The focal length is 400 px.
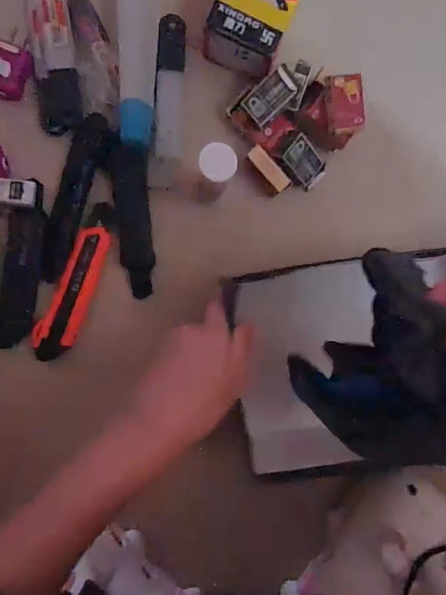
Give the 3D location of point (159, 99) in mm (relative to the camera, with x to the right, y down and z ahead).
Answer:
(-60, -187, 379)

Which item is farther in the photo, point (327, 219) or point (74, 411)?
point (327, 219)

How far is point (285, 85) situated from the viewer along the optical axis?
36.4 cm

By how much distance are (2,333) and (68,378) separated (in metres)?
0.075

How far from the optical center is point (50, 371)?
39.5 cm

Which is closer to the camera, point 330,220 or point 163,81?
point 163,81

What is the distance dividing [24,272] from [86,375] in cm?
11.9

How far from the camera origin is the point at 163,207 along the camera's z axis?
406 mm

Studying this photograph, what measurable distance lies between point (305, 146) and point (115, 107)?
184 mm

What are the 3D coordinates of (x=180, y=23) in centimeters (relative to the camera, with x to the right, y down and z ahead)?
(-4.0, -25.7, 37.5)

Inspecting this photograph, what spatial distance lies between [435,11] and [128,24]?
277mm

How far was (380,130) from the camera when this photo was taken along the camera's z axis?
0.429 m

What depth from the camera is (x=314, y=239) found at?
45.5 centimetres

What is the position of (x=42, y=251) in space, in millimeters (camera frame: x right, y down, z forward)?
(-178, -46, 395)

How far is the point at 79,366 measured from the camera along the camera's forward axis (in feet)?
1.327

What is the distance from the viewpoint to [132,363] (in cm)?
41.5

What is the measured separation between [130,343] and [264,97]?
27.3 centimetres

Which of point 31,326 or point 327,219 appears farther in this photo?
point 327,219

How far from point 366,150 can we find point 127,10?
275mm

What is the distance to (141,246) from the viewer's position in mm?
412

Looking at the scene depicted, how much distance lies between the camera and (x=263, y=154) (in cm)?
38.6
